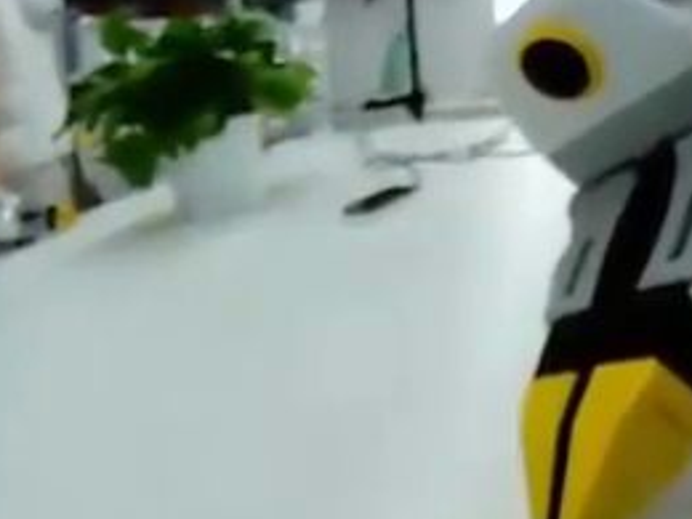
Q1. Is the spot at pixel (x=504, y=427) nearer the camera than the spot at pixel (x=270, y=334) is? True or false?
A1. true

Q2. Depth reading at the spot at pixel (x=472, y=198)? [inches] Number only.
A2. 24

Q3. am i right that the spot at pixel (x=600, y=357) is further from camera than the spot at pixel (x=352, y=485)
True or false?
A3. false

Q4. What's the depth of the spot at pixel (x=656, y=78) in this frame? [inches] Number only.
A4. 5

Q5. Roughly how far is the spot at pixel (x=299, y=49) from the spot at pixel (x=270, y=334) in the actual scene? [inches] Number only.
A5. 172

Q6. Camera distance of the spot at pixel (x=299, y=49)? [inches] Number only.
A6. 171

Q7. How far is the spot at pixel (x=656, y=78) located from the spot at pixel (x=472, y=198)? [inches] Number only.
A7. 19

